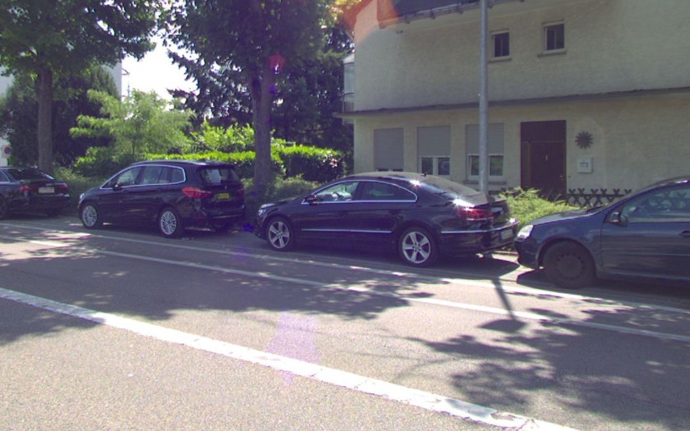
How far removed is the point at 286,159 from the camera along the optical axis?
21.5 metres

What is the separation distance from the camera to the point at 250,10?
1409 cm

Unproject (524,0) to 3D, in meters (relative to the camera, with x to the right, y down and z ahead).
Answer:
(4.80, -5.68, 18.15)

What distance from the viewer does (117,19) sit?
20.0 meters

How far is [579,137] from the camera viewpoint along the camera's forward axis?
735 inches

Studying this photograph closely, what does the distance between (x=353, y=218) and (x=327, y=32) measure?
586 cm

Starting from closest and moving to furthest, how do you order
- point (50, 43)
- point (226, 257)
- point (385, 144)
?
point (226, 257) < point (50, 43) < point (385, 144)

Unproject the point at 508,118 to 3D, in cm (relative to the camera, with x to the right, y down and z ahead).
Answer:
(474, -279, 1997)

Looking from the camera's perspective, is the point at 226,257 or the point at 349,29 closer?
the point at 226,257

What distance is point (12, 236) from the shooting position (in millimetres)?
13117

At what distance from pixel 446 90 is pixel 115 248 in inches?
505

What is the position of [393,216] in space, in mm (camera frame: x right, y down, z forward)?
(732, 9, 10562)

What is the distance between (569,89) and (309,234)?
10526 mm

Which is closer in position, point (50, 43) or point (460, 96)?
point (50, 43)

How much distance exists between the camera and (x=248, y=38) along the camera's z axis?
47.3ft

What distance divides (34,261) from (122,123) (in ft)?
52.4

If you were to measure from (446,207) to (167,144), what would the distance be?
1844 centimetres

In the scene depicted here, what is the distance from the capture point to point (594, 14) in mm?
18227

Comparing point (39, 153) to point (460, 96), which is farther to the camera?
point (39, 153)

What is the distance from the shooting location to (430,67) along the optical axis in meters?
21.6

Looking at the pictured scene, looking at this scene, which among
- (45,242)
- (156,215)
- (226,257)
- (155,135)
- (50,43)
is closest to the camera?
(226,257)

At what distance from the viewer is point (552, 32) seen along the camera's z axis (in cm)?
2119

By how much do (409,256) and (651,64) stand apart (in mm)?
10547
